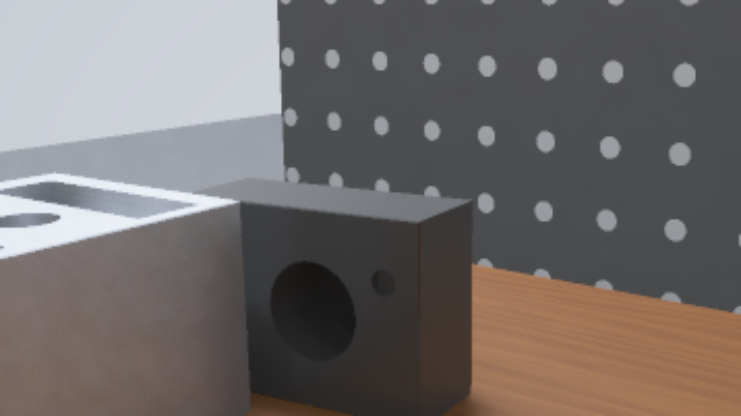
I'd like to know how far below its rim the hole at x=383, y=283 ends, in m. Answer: 0.004 m
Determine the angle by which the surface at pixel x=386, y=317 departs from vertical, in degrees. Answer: 0 degrees
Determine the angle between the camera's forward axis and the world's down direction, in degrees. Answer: 78 degrees
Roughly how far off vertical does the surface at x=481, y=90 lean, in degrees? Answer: 0 degrees
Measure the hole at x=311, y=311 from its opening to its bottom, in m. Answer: 0.032 m
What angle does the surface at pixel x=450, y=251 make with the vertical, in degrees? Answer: 0 degrees
